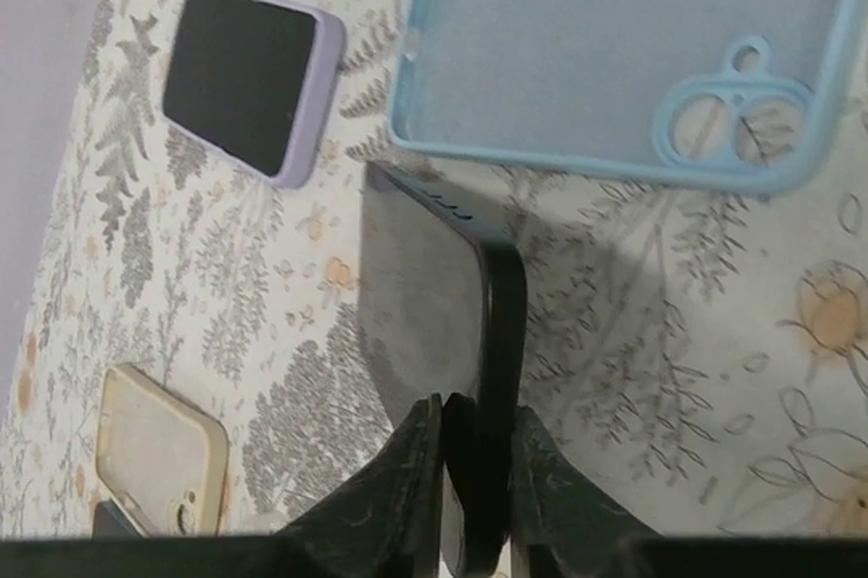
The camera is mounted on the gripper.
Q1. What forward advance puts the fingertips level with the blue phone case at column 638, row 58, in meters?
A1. Estimated 0.098 m.

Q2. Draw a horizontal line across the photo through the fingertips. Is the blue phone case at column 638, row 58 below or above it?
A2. In the photo, the blue phone case at column 638, row 58 is above the fingertips.

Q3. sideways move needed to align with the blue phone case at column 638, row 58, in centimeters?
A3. 4.2 cm to the right to line up with the blue phone case at column 638, row 58.

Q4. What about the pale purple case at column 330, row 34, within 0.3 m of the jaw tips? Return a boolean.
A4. true

